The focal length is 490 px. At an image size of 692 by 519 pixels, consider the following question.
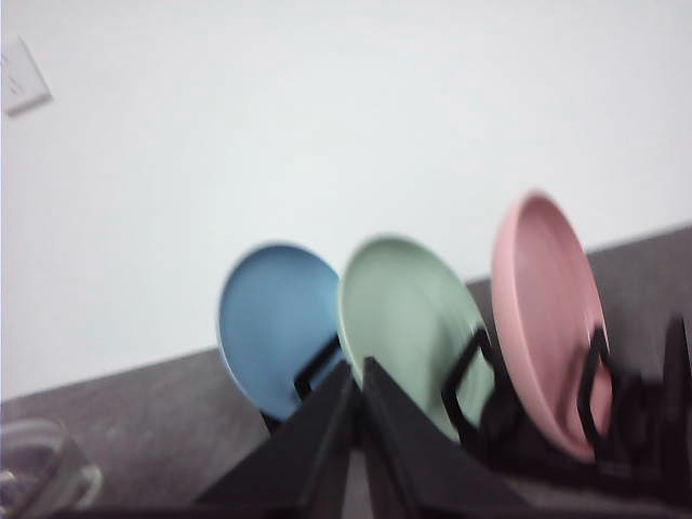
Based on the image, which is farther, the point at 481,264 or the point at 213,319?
the point at 213,319

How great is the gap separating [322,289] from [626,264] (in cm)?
40.7

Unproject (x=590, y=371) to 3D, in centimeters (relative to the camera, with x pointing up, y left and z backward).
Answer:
(-8.7, -18.1, -37.9)

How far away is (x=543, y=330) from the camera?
0.413 metres

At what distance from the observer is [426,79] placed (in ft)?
2.249

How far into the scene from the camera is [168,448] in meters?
0.611

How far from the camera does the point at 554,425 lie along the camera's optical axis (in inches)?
12.67

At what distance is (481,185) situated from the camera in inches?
28.50

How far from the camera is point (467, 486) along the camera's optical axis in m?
0.071

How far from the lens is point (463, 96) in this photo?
2.255 feet

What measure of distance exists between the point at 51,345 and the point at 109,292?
0.181 m

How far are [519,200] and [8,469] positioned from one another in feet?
1.727

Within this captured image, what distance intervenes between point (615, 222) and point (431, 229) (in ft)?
0.860

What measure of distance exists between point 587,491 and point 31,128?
2.930 feet

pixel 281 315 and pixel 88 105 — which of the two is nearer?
pixel 281 315

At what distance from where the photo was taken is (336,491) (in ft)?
0.303

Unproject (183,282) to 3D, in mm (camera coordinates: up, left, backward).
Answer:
(-42, 297, -844)

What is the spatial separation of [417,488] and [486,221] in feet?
2.298

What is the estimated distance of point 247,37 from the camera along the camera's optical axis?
0.696m

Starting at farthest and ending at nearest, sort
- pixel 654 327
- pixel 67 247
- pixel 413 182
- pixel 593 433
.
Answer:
1. pixel 67 247
2. pixel 413 182
3. pixel 654 327
4. pixel 593 433

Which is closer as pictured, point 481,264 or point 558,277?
point 558,277

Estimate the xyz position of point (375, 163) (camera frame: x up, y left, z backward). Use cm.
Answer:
(14.2, -3.0, -73.4)

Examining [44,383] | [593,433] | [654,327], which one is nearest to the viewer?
[593,433]
